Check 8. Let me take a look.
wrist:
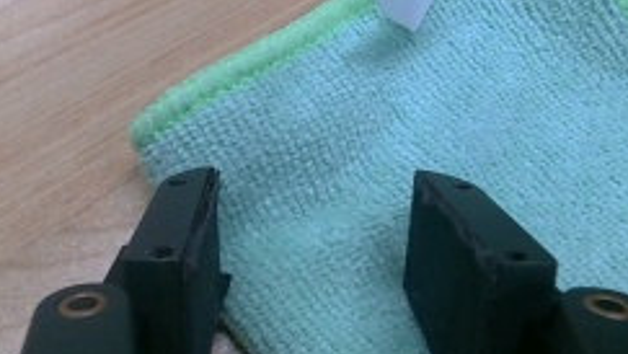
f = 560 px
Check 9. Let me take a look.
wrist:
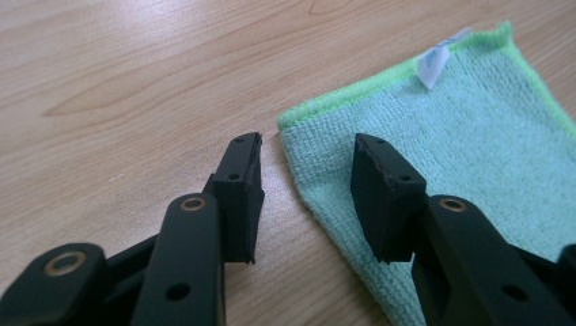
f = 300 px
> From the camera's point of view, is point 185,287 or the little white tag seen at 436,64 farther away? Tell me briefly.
The more distant is the little white tag seen at 436,64.
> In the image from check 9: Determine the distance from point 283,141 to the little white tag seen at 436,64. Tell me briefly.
~80 millimeters
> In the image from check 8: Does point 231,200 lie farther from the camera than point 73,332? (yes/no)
yes
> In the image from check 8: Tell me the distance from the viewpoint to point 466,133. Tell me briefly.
That's 124 millimeters.
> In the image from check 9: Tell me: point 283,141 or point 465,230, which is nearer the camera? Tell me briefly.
Point 465,230 sits closer.
